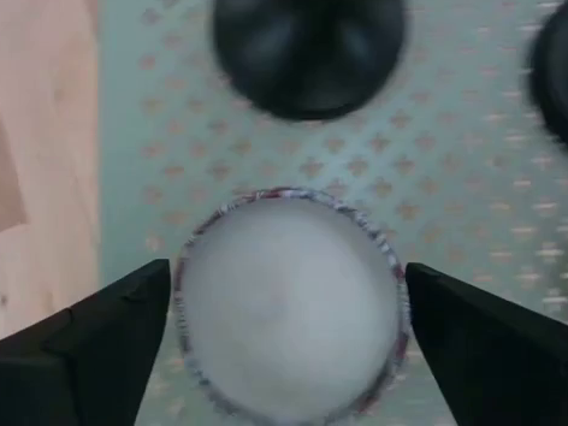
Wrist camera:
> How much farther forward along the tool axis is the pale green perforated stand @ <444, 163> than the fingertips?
Looking down the gripper's axis, the fingertips are behind the pale green perforated stand @ <444, 163> by 1.4 inches.
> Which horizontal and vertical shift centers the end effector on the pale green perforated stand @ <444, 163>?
Depth aside, aligning with the pale green perforated stand @ <444, 163> needs a move of 2.2 inches to the right and 1.0 inches up.
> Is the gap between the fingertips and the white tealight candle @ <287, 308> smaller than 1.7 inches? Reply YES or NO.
YES
